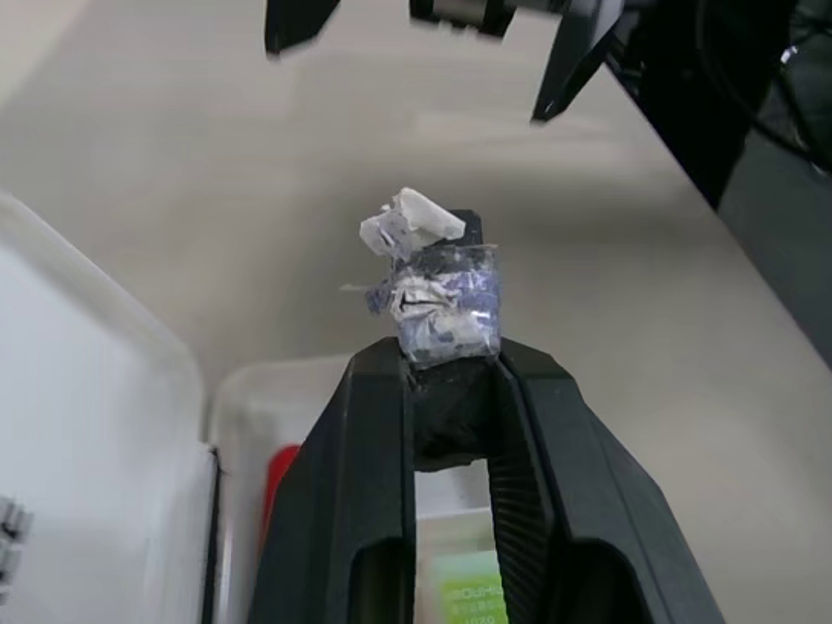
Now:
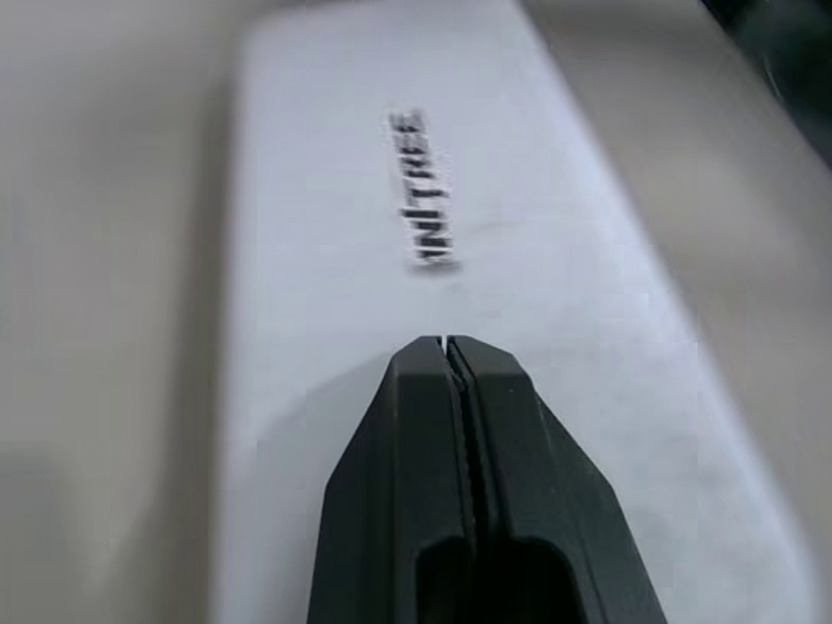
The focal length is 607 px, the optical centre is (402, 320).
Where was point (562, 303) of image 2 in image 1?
out of view
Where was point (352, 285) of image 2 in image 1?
out of view
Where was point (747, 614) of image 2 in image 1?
out of view
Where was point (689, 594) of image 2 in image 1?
out of view
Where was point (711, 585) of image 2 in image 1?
out of view
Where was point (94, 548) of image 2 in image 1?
out of view
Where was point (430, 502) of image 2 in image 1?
on the gripper
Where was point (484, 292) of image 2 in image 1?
out of view
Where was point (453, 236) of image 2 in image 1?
out of view
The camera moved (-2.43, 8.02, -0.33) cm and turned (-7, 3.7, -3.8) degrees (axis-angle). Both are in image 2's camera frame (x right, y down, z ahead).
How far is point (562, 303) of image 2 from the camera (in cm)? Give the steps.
In image 1: out of view, so can't triangulate
Depth ≈ 10.7 cm
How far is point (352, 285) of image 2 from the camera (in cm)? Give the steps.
In image 1: out of view, so can't triangulate
Depth ≈ 10.9 cm
